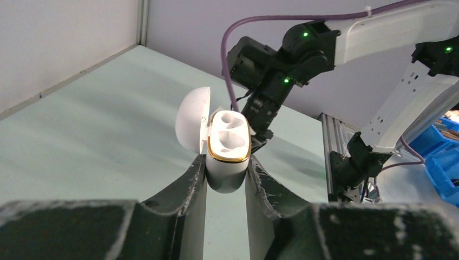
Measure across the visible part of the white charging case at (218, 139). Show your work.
Physical size ~ 5.3 cm
Edge pixels: (187, 94), (244, 176)
Apparent size = sqrt((244 - 187)**2 + (176 - 94)**2) = 100 px
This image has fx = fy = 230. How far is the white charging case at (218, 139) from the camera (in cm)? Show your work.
Distance = focal length * physical size / apparent size = 230 * 5.3 / 100 = 12.2 cm
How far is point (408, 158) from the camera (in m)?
0.81
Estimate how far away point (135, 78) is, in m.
0.67
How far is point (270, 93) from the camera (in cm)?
38.3
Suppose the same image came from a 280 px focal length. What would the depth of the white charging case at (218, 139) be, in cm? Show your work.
Distance = focal length * physical size / apparent size = 280 * 5.3 / 100 = 14.8 cm
